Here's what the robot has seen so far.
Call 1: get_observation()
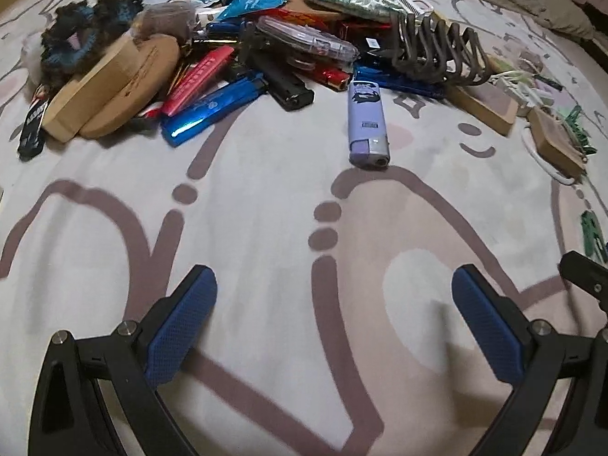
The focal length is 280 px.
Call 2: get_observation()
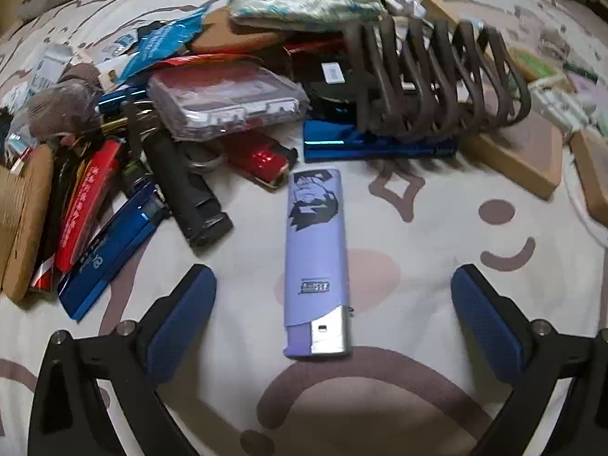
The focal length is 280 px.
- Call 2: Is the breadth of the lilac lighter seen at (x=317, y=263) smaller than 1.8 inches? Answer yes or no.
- yes
